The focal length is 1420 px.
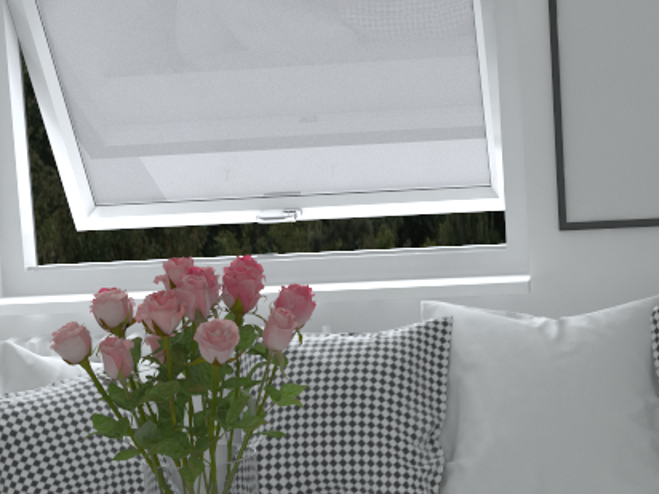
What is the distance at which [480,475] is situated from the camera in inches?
117

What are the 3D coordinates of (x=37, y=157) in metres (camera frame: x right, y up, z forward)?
(-1.66, 0.51, 8.36)

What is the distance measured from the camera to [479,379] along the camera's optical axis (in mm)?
3071

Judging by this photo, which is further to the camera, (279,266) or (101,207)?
(101,207)

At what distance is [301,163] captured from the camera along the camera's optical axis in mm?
4066

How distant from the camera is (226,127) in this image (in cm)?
404

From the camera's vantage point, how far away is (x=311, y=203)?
13.5ft

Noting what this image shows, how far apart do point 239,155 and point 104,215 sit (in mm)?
457

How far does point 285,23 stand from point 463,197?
2.29 ft

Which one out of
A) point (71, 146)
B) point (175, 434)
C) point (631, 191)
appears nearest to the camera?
point (175, 434)

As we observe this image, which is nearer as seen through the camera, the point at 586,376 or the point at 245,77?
the point at 586,376

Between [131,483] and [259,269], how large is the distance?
105cm

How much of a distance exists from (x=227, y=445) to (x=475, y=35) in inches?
76.8

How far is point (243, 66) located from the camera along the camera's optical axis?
3.92m

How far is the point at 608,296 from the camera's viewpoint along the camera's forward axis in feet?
11.3

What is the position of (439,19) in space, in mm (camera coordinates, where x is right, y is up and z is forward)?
(291, 599, 3753)

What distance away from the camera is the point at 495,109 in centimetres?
384

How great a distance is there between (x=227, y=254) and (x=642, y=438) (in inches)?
213

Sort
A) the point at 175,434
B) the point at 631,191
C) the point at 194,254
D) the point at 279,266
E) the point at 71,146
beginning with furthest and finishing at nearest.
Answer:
the point at 194,254 > the point at 71,146 > the point at 279,266 > the point at 631,191 > the point at 175,434

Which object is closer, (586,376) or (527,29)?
(586,376)

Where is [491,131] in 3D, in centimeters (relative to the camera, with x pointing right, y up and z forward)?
(45, 32, 389)

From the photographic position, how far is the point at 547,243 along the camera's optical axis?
3.48m

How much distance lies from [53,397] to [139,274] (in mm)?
824
